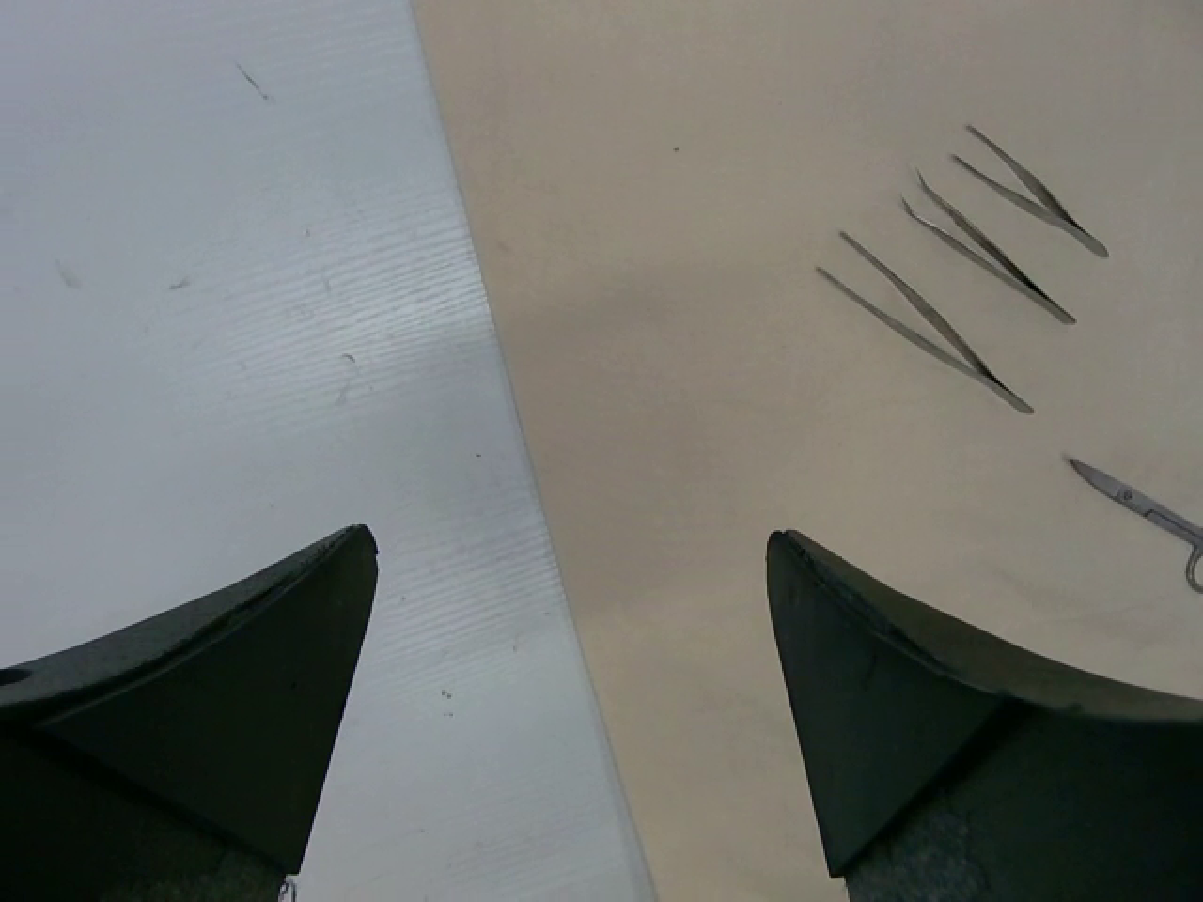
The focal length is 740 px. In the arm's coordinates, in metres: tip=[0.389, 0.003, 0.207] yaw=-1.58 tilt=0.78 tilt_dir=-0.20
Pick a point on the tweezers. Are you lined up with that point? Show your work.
Tweezers: at (974, 367)
Where the gripper would land if lowered vertically: (516, 444)
Error right in the image ≈ 0.229 m
Error up in the image ≈ 0.037 m
Image right, in the arm's axes = (cos(yaw), sin(yaw)) = (cos(-1.58), sin(-1.58)) = (-0.009, -1.000)
Image up, in the arm's axes = (-sin(yaw), cos(yaw)) = (1.000, -0.009)
Move = error right * image right + error up * image up = 0.229 * (-0.009, -1.000) + 0.037 * (1.000, -0.009) = (0.035, -0.229) m
New position = tip + move = (0.389, 0.003) + (0.035, -0.229) = (0.424, -0.226) m
Distance to move = sqrt(0.035^2 + (-0.229)^2) = 0.232 m
Lined up (within 0.02 m)? 0.232 >= 0.02, so no
